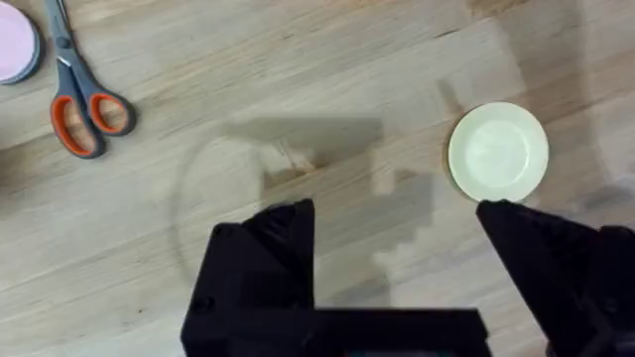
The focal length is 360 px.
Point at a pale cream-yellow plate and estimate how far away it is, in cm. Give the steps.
Location: (498, 152)
Edges: (445, 152), (549, 152)
Apparent size = 549 − 445 = 104 px
Physical size ≈ 11.8 cm
Depth = focal length × physical size / apparent size = 360 × 11.8 / 104 = 40.8 cm
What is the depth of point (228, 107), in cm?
39.2
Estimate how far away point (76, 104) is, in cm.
37.3
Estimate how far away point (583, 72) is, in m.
0.414
